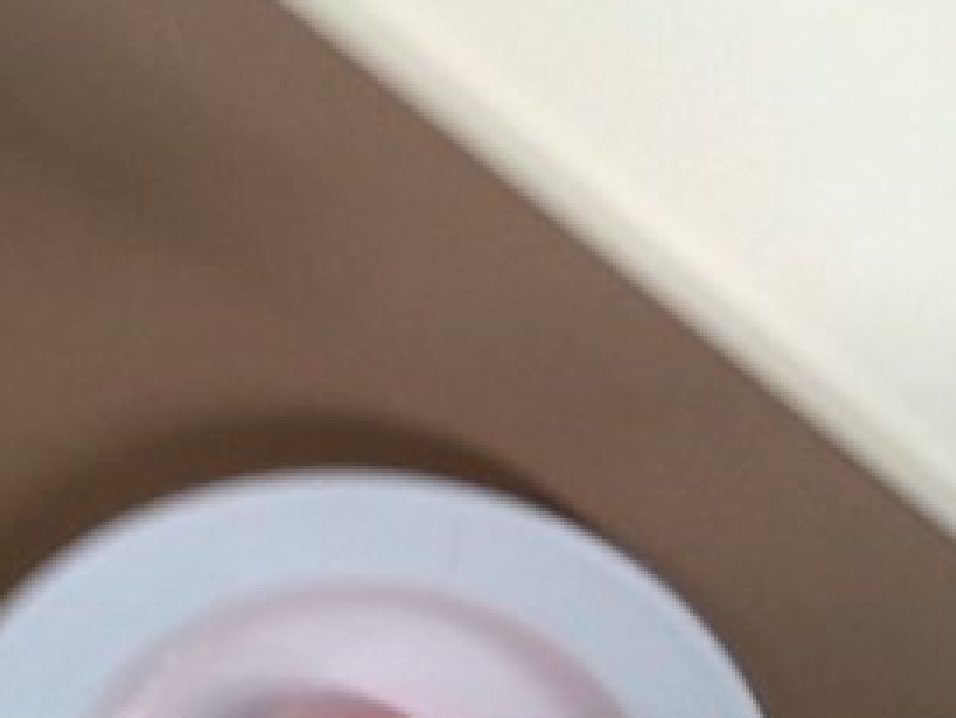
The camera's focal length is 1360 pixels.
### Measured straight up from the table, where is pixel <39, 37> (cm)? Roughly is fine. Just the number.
0

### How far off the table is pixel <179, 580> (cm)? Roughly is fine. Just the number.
2

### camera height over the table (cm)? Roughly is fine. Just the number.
32

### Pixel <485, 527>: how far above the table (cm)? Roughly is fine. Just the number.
2

